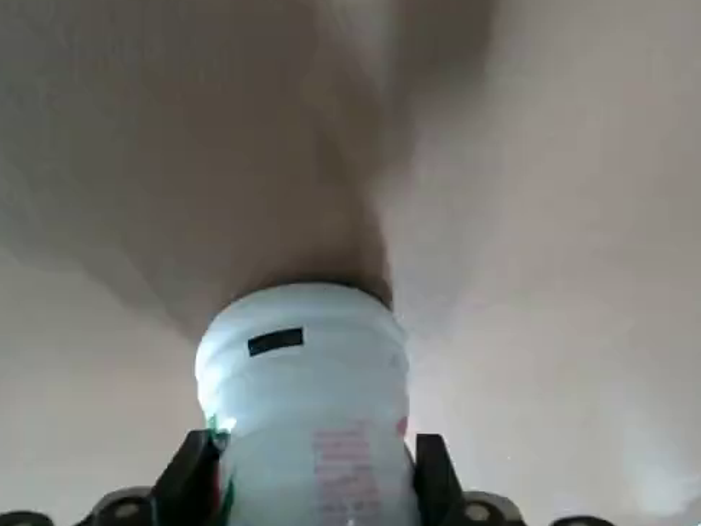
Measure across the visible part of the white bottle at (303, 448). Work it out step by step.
Actual size: about 4.3 cm
Endpoints: (226, 449), (404, 447)
Apparent size = sqrt((404 - 226)^2 + (449 - 447)^2) = 178 px
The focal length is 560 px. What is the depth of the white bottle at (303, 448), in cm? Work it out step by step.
Depth = focal length * actual size / apparent size = 560 * 4.3 / 178 = 13.5 cm
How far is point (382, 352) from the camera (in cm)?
15.1
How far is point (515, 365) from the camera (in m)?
0.218
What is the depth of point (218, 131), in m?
0.106
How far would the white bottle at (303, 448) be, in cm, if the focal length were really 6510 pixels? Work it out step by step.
Depth = focal length * actual size / apparent size = 6510 * 4.3 / 178 = 157.3 cm
